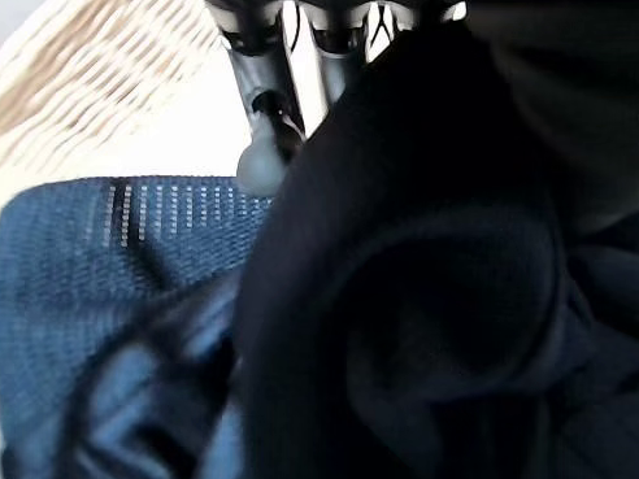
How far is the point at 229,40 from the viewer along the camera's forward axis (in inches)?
4.33

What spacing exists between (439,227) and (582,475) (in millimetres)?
56

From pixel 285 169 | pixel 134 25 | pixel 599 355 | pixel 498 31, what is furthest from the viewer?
pixel 134 25

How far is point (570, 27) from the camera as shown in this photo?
4.7cm

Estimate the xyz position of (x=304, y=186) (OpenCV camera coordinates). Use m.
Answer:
(-0.003, -0.010, 0.075)

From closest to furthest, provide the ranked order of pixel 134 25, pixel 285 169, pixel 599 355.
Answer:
1. pixel 599 355
2. pixel 285 169
3. pixel 134 25

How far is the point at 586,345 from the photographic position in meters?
0.081

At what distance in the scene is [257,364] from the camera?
2.81 inches

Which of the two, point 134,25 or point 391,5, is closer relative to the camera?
point 391,5

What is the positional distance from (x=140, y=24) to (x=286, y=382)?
0.245m

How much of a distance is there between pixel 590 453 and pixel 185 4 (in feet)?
0.926

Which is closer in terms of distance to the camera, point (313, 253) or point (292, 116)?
point (313, 253)

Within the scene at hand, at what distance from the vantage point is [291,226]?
0.073 meters

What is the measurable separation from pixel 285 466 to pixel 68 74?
0.795ft

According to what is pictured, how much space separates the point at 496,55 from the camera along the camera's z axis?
59mm

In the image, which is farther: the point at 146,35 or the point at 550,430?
the point at 146,35

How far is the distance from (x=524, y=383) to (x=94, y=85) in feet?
0.853

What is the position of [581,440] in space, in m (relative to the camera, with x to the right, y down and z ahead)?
(0.051, 0.039, 0.075)

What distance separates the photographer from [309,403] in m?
0.072

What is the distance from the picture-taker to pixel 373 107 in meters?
0.072

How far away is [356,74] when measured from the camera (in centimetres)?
11.3

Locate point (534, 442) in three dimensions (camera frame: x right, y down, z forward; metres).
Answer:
(0.040, 0.038, 0.072)

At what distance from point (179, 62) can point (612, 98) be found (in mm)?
252
